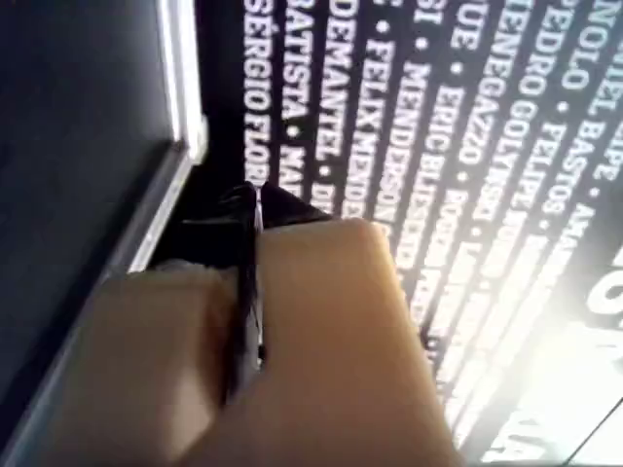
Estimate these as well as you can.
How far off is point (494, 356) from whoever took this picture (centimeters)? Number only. 84.7
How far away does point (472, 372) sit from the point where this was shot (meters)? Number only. 0.886
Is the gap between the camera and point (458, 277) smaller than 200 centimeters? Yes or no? yes
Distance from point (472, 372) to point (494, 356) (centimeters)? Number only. 5.8
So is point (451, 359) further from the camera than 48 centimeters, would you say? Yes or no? yes
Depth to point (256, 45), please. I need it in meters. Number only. 0.559
